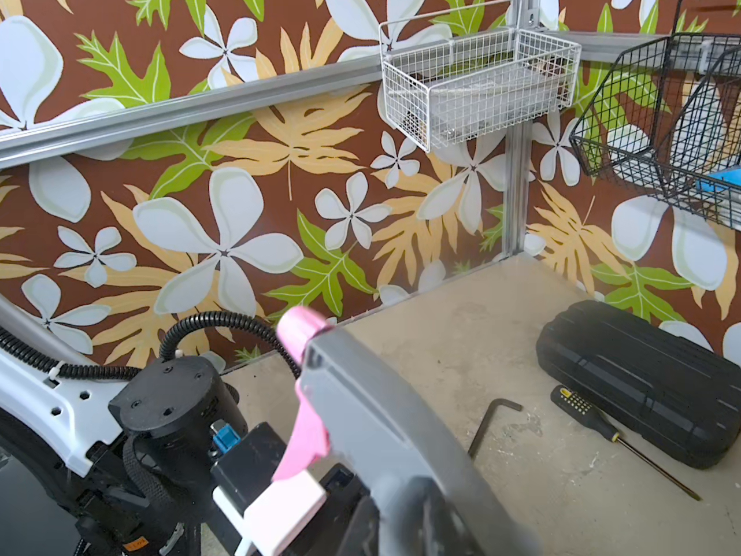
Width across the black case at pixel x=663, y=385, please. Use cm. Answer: Close to 14.2 centimeters.
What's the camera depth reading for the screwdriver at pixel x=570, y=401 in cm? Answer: Depth: 54.3 centimeters.
